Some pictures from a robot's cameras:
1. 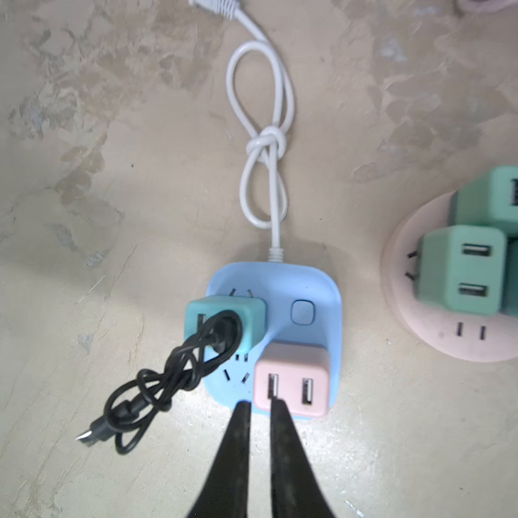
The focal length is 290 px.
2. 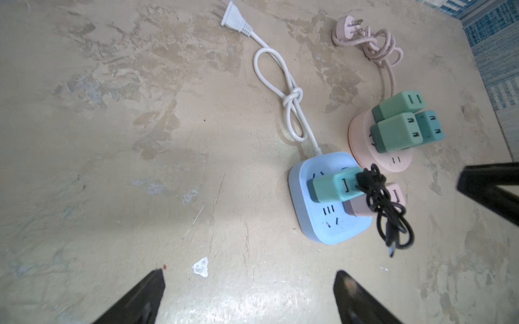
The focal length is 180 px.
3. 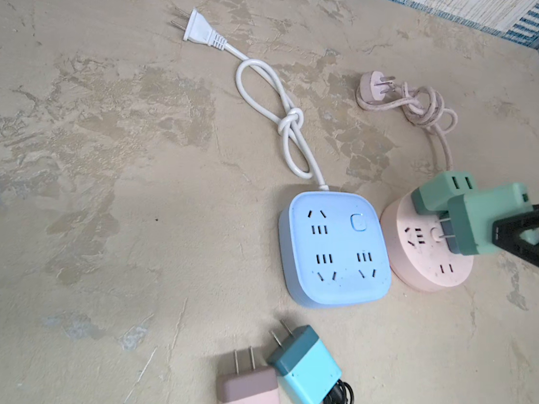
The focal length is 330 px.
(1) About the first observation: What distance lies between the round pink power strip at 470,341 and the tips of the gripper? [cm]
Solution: Approximately 15.4 cm.
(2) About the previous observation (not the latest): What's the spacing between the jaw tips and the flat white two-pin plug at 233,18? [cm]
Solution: Estimated at 28.8 cm.
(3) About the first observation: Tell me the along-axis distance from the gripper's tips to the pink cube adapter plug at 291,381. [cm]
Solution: Around 4.6 cm forward.
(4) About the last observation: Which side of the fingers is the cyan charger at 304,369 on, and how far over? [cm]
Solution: 2.5 cm right or so.
